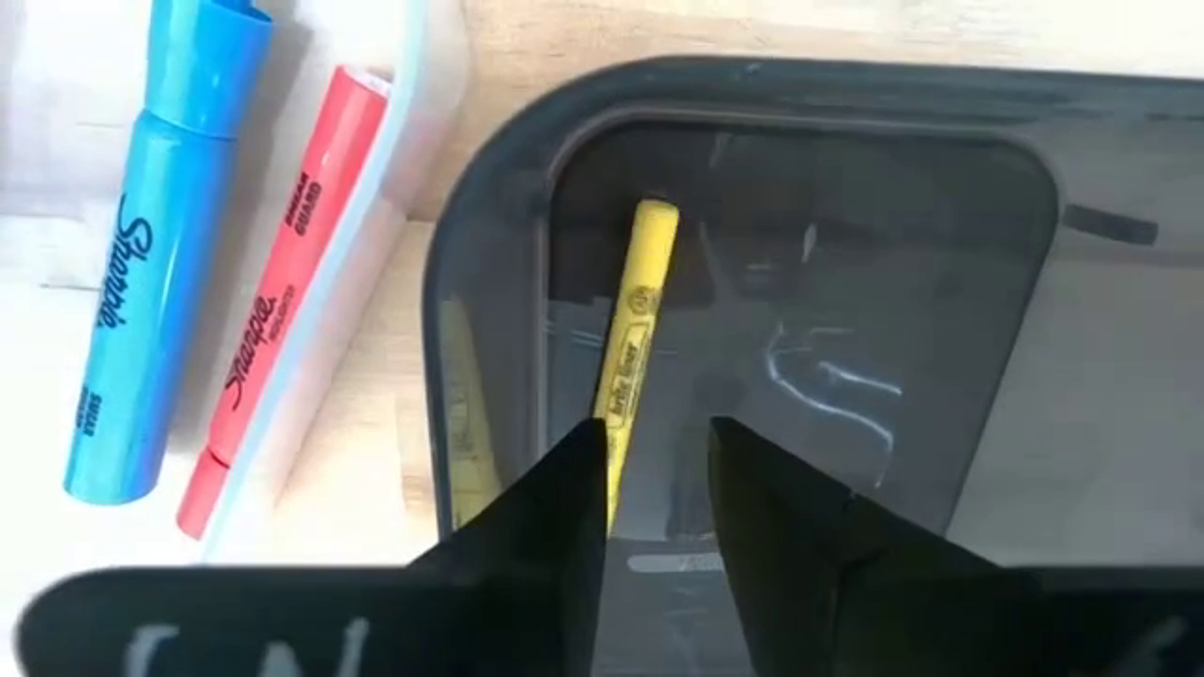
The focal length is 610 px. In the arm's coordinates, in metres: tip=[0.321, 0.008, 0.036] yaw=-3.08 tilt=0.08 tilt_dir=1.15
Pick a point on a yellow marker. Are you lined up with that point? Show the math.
Yellow marker: pixel (631, 358)
Where the gripper would land: (655, 342)
Offset right in the picture ~ -0.006 m
Offset up in the picture ~ 0.001 m
Picture right, in the arm's axes = (cos(yaw), sin(yaw)) = (cos(-3.08), sin(-3.08)) = (-0.998, -0.062)
Picture up, in the arm's axes = (-sin(yaw), cos(yaw)) = (0.062, -0.998)
Move = offset right * picture right + offset up * picture up = -0.006 * (-0.998, -0.062) + 0.001 * (0.062, -0.998) = (0.006, -0.001) m
Target = tip + move = (0.321, 0.008) + (0.006, -0.001) = (0.327, 0.007) m
Length of the move = sqrt(0.006**2 + (-0.001)**2) = 0.006 m
Lined up (within 0.02 m)? 0.006 < 0.02, so yes
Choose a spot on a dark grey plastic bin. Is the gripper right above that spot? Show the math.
Dark grey plastic bin: pixel (979, 283)
Where the gripper would land: (655, 342)
Offset right in the picture ~ 0.080 m
Offset up in the picture ~ 0.015 m
Picture right, in the arm's axes = (cos(yaw), sin(yaw)) = (cos(-3.08), sin(-3.08)) = (-0.998, -0.062)
Picture up, in the arm's axes = (-sin(yaw), cos(yaw)) = (0.062, -0.998)
Move = offset right * picture right + offset up * picture up = 0.080 * (-0.998, -0.062) + 0.015 * (0.062, -0.998) = (-0.079, -0.020) m
Target = tip + move = (0.321, 0.008) + (-0.079, -0.020) = (0.242, -0.012) m
Length of the move = sqrt((-0.079)**2 + (-0.020)**2) = 0.081 m
Lined up (within 0.02 m)? 0.081 >= 0.02, so no
